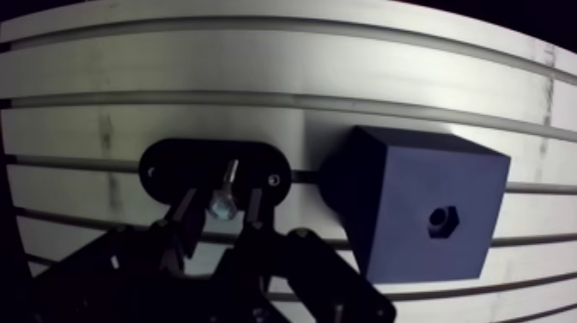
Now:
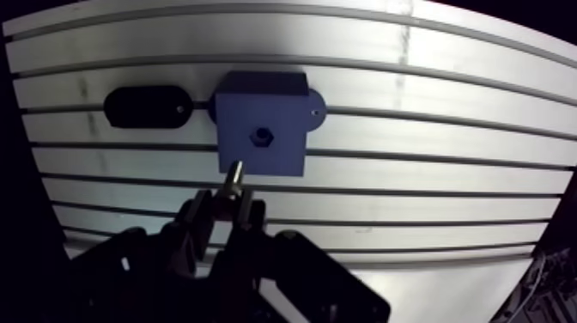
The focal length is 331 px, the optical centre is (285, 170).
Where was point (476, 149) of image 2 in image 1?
out of view
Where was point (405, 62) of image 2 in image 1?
[549, 123]
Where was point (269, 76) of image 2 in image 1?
[418, 133]
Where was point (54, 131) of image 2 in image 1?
[52, 197]
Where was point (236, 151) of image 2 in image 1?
[398, 245]
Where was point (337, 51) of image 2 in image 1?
[488, 107]
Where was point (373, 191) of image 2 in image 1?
[496, 287]
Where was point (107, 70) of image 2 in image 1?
[150, 108]
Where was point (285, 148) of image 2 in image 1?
[467, 237]
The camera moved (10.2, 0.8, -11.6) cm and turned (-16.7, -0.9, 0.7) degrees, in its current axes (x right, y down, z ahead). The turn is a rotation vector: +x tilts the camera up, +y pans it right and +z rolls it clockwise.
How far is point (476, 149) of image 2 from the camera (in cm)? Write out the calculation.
In image 1: out of view, so can't triangulate
Estimated depth: about 34.7 cm
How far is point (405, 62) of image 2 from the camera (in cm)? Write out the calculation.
In image 1: (549, 123)
Lens distortion: too large to triangulate
Estimated depth: about 29.8 cm
